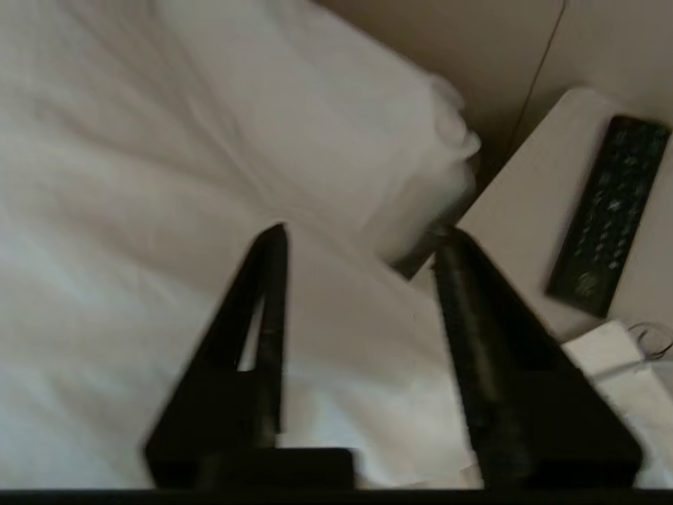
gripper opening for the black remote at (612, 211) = 5 cm
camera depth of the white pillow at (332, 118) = 38 cm
